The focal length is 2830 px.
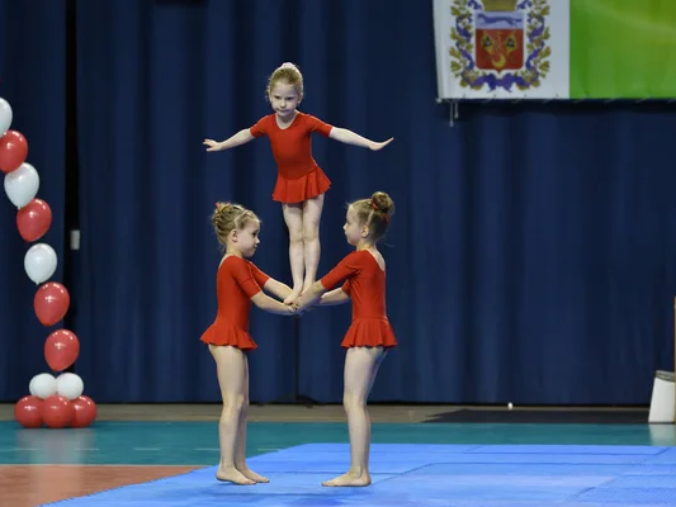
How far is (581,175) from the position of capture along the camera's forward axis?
21625 millimetres

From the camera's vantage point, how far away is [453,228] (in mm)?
21844

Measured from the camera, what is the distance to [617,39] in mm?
21015

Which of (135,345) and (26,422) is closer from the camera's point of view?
(26,422)

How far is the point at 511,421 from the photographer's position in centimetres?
1983

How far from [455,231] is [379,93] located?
124 cm

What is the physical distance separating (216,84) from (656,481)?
33.1ft

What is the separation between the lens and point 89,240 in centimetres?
2264

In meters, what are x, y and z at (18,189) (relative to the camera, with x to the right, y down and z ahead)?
(-2.12, -0.42, 18.73)

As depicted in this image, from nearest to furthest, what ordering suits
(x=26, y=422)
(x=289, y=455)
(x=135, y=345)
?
(x=289, y=455), (x=26, y=422), (x=135, y=345)

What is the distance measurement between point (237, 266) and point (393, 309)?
31.9 ft

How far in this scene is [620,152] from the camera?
70.6 ft

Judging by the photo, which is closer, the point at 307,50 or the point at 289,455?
the point at 289,455

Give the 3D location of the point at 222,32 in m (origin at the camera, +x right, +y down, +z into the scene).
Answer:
(-0.91, -1.74, 22.28)

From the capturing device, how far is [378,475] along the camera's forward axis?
1312 centimetres

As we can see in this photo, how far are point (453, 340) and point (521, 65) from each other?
2.22 metres

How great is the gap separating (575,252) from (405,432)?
12.5 feet

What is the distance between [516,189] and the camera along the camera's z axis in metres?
21.7

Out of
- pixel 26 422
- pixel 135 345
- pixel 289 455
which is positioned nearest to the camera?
pixel 289 455

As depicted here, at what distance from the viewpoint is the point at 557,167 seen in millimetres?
21671

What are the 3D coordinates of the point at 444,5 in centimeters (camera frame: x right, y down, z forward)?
(81, -189, 2158)

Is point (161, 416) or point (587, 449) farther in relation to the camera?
point (161, 416)

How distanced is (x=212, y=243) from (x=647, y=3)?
4.02 meters
